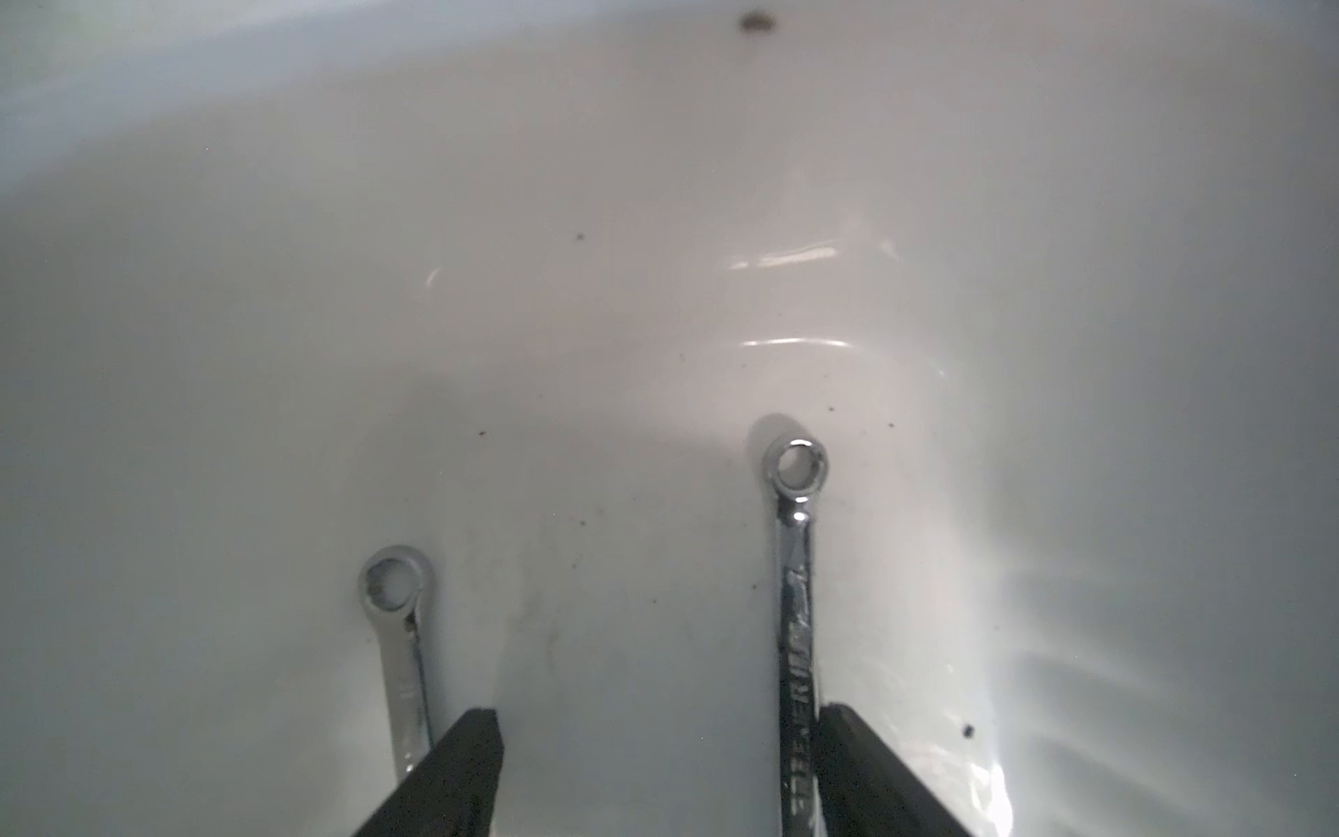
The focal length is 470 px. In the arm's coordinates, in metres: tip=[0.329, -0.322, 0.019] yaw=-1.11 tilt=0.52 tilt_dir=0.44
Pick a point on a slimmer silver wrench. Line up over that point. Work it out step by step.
Slimmer silver wrench: at (397, 573)
Where the gripper would land: (654, 706)
Error right in the picture: about -0.054 m
Error up in the picture: about 0.026 m
Picture right, in the arm's axes = (cos(yaw), sin(yaw)) = (cos(-1.11), sin(-1.11)) = (0.445, -0.896)
Picture up, in the arm's axes = (-sin(yaw), cos(yaw)) = (0.896, 0.445)
Move = error right * picture right + error up * picture up = -0.054 * (0.445, -0.896) + 0.026 * (0.896, 0.445) = (-0.001, 0.060) m
Target = tip + move = (0.329, -0.322) + (-0.001, 0.060) = (0.328, -0.262) m
Length of the move = sqrt((-0.001)^2 + 0.060^2) = 0.060 m
Lined up to begin with (within 0.02 m)? 0.060 >= 0.02, so no
